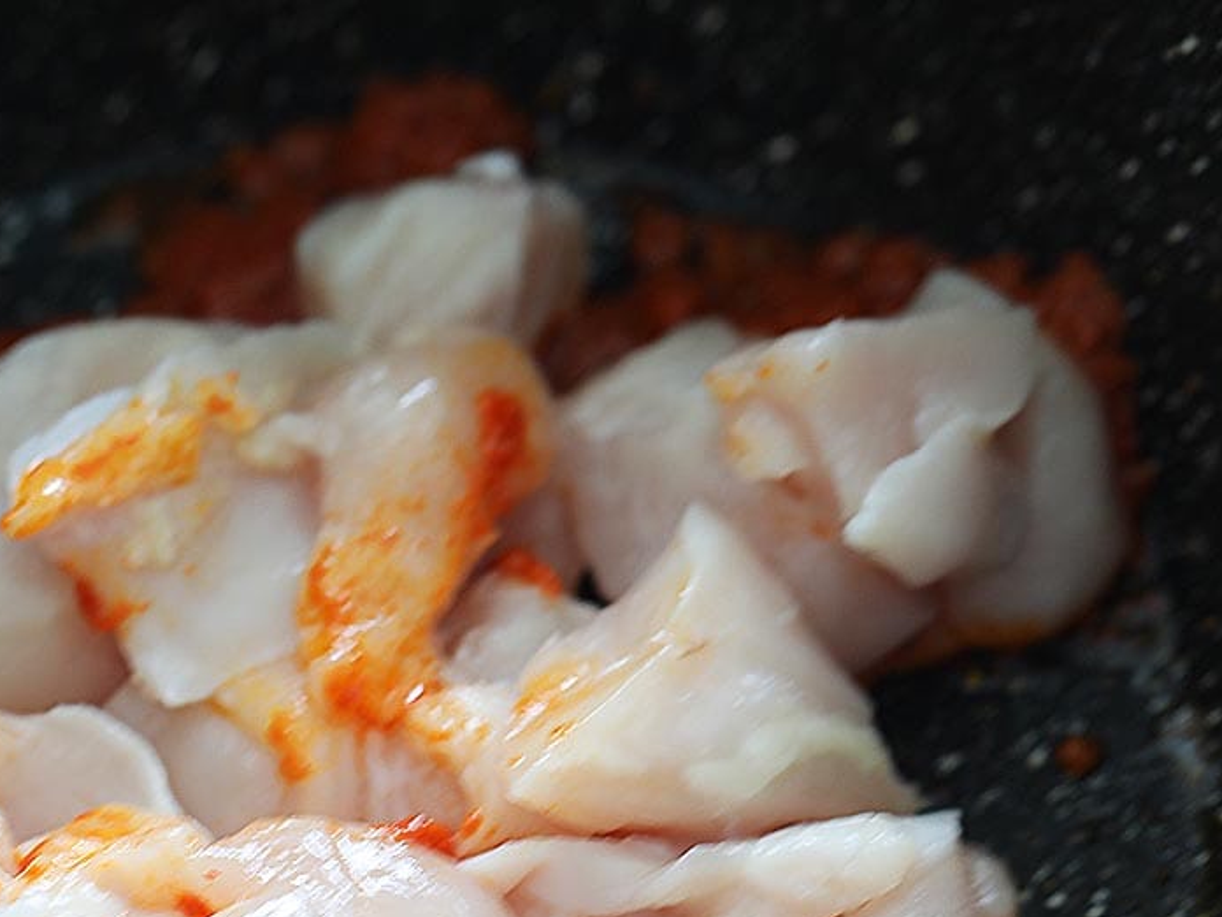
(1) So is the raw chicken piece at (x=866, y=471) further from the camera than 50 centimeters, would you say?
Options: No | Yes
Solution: No
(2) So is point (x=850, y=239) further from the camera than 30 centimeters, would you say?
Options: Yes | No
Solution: Yes
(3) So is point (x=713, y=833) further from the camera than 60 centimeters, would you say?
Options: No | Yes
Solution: No
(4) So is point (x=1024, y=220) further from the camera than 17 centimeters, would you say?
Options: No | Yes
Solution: Yes
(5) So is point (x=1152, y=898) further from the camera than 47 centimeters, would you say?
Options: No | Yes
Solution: No
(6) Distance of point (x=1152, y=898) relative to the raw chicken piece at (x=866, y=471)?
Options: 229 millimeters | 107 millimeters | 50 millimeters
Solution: 50 millimeters
